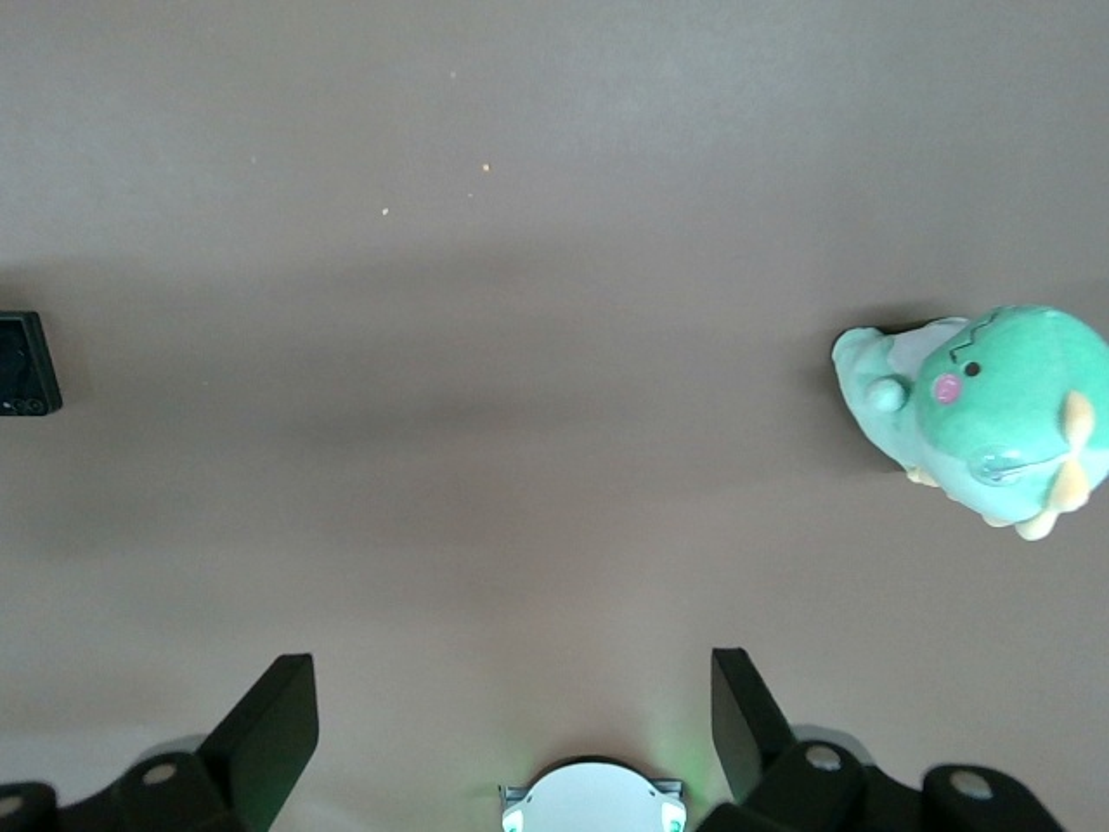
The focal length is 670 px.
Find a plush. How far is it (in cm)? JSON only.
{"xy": [988, 406], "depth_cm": 35.6}
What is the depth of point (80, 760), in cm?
69.5
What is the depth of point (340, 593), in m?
0.608
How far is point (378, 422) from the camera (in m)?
0.544
